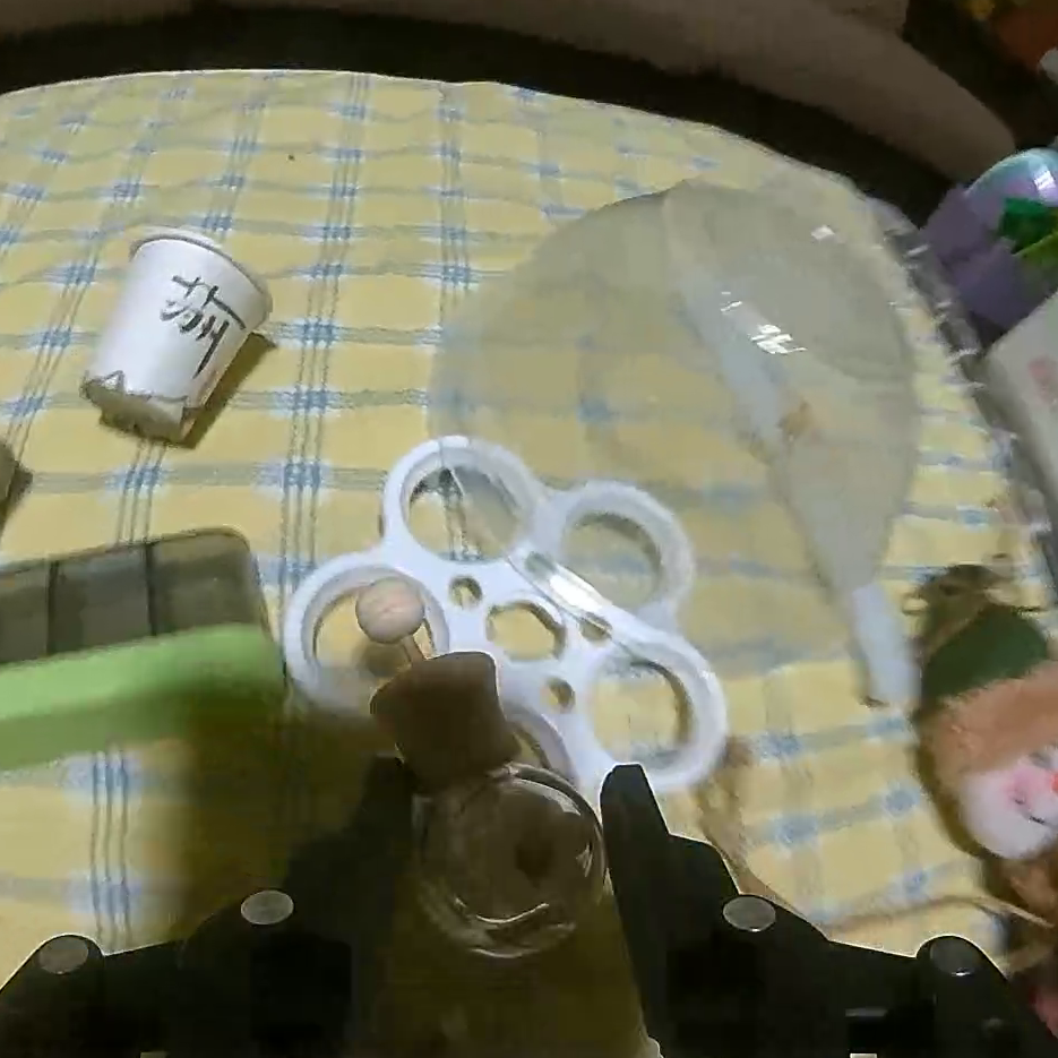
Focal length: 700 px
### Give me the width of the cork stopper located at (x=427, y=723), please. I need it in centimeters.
roughly 2.0 cm

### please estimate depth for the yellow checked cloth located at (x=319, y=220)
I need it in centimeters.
roughly 23.0 cm

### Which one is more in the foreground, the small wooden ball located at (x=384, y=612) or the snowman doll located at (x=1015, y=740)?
the small wooden ball

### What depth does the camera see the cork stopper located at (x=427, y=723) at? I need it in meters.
roughly 0.115 m

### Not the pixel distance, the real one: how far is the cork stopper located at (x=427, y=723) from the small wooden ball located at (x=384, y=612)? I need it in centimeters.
roughly 3.4 cm

